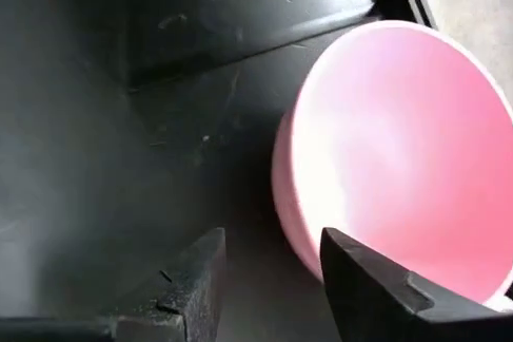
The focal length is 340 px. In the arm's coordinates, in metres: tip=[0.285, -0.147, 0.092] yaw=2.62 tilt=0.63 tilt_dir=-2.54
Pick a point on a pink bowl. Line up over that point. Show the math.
Pink bowl: pixel (408, 159)
Going straight down, the gripper lands at: (218, 254)
Offset right in the image ≈ 0.114 m
Offset up in the image ≈ 0.057 m
Image right, in the arm's axes = (cos(yaw), sin(yaw)) = (cos(2.62), sin(2.62)) = (-0.867, 0.498)
Image up, in the arm's axes = (-sin(yaw), cos(yaw)) = (-0.498, -0.867)
Move = offset right × image right + offset up × image up = 0.114 × (-0.867, 0.498) + 0.057 × (-0.498, -0.867) = (-0.127, 0.007) m
New position = tip + move = (0.285, -0.147) + (-0.127, 0.007) = (0.158, -0.140) m
Distance to move = √((-0.127)² + 0.007²) = 0.127 m
Already lined up (within 0.02 m)? 0.127 ≥ 0.02, so no
